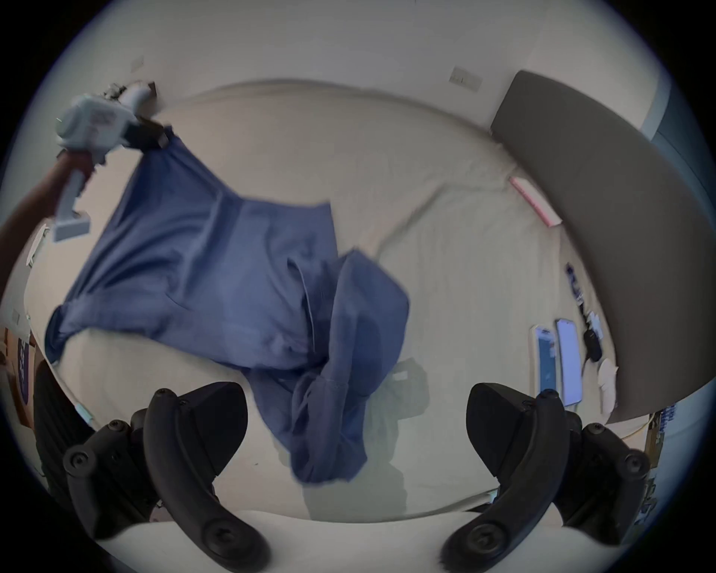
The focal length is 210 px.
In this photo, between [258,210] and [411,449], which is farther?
[258,210]

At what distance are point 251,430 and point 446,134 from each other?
894 millimetres

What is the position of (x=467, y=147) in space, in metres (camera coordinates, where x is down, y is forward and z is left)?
(-0.474, 0.554, -0.371)

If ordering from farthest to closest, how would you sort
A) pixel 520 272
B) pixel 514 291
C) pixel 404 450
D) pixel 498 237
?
pixel 498 237 > pixel 520 272 > pixel 514 291 > pixel 404 450

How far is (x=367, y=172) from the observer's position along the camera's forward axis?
0.351m

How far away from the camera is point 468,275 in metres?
0.277

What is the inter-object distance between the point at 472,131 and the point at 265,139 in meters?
0.893

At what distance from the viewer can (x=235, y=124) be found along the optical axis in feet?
1.323

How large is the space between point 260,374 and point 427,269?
0.227 meters

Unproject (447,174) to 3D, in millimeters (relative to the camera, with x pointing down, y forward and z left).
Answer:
(-253, 408, -201)

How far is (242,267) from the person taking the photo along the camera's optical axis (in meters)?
0.210

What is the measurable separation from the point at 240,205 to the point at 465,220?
369 mm

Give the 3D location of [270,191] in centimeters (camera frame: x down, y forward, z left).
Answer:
(-14.7, 28.9, 13.5)

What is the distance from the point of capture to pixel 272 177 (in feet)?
1.004

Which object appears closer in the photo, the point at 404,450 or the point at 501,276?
the point at 404,450

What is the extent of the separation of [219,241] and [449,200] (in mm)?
385

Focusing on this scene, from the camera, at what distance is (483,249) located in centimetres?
31.1

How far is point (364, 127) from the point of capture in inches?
18.18

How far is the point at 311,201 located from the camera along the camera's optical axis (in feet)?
0.955

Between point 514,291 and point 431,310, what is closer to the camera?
point 431,310

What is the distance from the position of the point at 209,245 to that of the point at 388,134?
0.500m

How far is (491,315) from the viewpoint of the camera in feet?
0.827

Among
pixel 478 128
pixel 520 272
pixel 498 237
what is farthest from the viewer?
pixel 478 128
